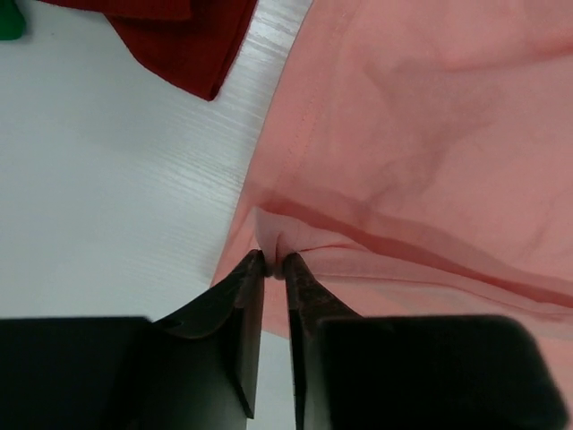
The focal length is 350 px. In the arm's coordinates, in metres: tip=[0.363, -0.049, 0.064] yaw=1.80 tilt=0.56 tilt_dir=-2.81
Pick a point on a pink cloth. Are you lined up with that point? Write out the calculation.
Pink cloth: pixel (413, 161)
Where the gripper would land: (280, 238)
Error right in the picture ≈ 0.065 m
Error up in the picture ≈ 0.033 m
Picture right, in the arm's axes = (cos(yaw), sin(yaw)) = (cos(1.80), sin(1.80)) = (-0.227, 0.974)
Picture up, in the arm's axes = (-sin(yaw), cos(yaw)) = (-0.974, -0.227)
Move = error right × picture right + error up × picture up = 0.065 × (-0.227, 0.974) + 0.033 × (-0.974, -0.227) = (-0.047, 0.056) m
Target = tip + move = (0.363, -0.049) + (-0.047, 0.056) = (0.316, 0.007) m
Length of the move = √((-0.047)² + 0.056²) = 0.073 m
Lined up (within 0.02 m)? 0.073 ≥ 0.02, so no
